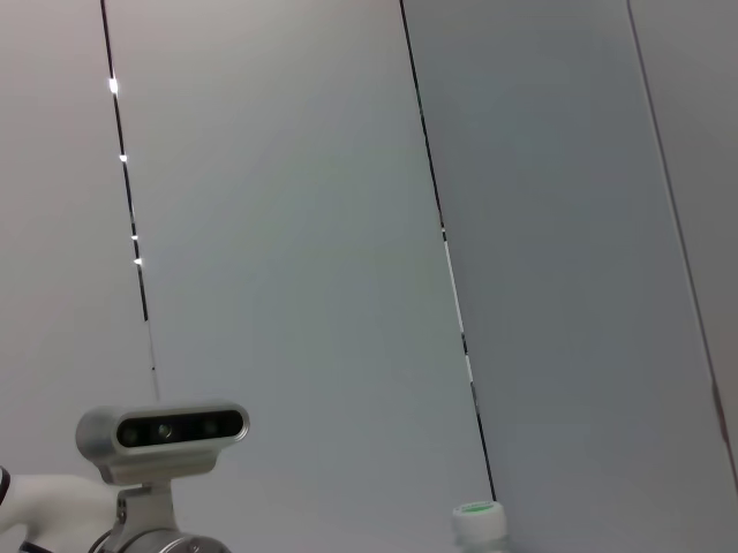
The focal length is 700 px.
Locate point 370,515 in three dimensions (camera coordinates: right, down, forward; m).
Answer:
(-0.008, 0.294, 0.867)

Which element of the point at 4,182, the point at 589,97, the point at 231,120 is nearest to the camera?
the point at 589,97

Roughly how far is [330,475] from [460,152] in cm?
43.8

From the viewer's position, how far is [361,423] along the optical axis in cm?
88.0

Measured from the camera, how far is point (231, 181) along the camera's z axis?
873 mm

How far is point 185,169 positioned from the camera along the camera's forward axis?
856mm

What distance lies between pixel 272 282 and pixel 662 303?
457 mm

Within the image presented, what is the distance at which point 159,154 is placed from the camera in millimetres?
849

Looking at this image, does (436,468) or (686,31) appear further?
(436,468)

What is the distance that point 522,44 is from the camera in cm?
75.8

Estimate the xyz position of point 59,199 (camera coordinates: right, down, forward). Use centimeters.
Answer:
(-36.1, -8.9, 80.2)

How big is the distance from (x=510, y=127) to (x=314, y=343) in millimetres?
352

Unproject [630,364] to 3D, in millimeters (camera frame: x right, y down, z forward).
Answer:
(239, 82, 663)

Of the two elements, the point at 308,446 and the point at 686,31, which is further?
the point at 308,446

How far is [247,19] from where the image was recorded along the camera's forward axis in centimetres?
91.7

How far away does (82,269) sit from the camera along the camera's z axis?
798 millimetres

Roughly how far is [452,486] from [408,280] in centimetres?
27.4

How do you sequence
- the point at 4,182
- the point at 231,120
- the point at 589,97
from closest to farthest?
1. the point at 589,97
2. the point at 4,182
3. the point at 231,120

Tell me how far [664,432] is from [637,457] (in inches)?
2.02

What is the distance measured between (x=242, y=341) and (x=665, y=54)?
21.52 inches

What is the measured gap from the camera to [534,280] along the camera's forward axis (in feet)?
2.58

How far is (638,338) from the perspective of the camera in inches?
25.54
